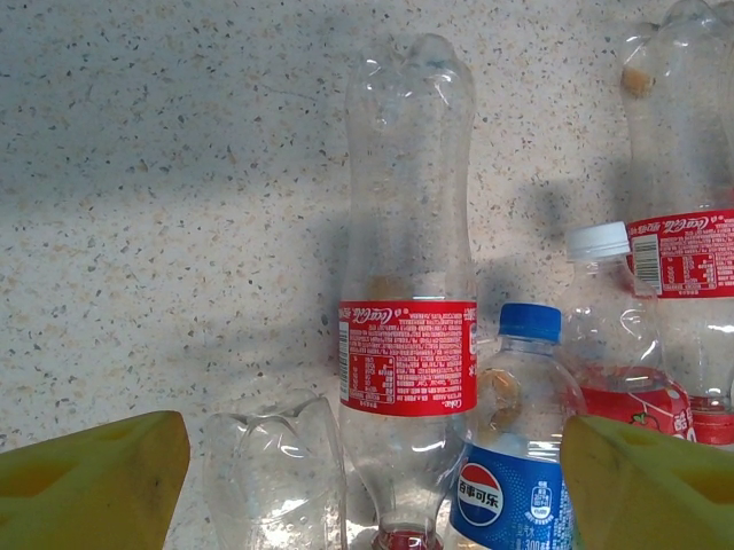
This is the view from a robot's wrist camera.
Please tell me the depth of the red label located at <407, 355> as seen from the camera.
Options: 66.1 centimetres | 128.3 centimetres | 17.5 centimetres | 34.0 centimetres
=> 17.5 centimetres
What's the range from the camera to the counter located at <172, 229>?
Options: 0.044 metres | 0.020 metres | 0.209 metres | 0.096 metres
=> 0.209 metres
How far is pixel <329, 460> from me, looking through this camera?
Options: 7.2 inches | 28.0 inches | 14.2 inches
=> 7.2 inches
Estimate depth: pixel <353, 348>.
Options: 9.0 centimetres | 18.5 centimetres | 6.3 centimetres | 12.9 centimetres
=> 18.5 centimetres
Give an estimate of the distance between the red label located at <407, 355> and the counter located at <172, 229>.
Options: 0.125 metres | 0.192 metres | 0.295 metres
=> 0.125 metres
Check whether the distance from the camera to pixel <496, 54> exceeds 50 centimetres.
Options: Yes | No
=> No
